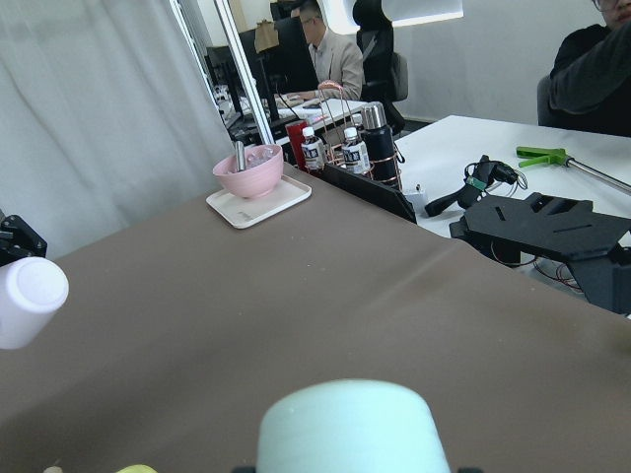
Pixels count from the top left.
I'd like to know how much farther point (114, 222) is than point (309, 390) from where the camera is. 1.826 m
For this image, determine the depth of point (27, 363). 0.844 m
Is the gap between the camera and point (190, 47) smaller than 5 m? Yes
